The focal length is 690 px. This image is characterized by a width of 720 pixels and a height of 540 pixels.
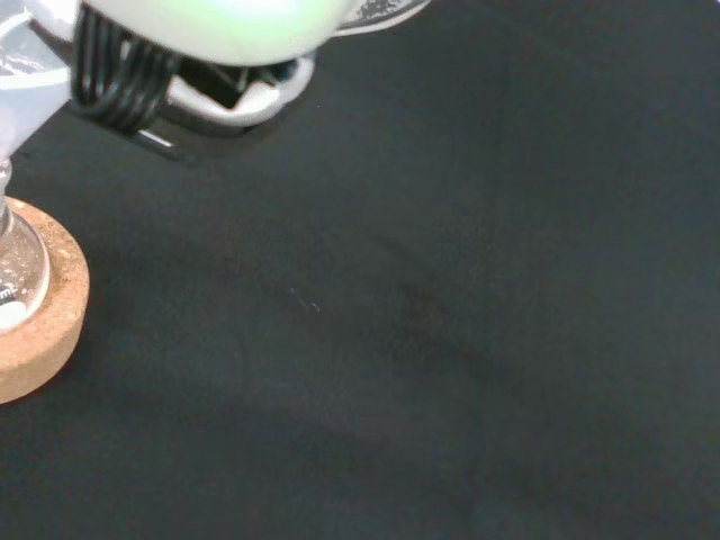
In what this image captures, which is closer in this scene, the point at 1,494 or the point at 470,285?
the point at 1,494

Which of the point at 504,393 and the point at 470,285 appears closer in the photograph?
the point at 504,393

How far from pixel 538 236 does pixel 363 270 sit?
14.3 centimetres

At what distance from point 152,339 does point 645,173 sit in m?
0.426

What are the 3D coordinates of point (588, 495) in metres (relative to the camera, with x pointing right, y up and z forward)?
(0.117, -0.116, 0.358)

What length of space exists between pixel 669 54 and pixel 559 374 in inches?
18.49

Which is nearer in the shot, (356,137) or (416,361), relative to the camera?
(416,361)

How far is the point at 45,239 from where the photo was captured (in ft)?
0.907

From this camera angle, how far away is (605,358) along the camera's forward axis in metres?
0.421

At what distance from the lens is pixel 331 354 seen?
0.338 meters

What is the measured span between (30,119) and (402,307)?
0.233 m

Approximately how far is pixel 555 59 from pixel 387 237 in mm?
305

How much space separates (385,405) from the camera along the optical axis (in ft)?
1.100

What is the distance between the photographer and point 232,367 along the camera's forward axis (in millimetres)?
312

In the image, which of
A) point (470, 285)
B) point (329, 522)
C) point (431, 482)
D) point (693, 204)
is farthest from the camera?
point (693, 204)

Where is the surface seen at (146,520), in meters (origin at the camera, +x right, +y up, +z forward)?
(-0.082, -0.095, 0.263)

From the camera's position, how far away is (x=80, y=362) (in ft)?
0.934

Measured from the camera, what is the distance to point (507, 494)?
13.29 inches

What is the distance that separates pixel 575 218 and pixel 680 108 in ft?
0.827

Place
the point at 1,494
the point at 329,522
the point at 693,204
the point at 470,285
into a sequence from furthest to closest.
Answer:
the point at 693,204 → the point at 470,285 → the point at 329,522 → the point at 1,494

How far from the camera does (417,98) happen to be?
486 mm

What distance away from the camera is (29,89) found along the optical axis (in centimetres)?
15.3

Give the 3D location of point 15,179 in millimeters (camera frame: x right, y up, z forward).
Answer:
(-159, 42, 318)
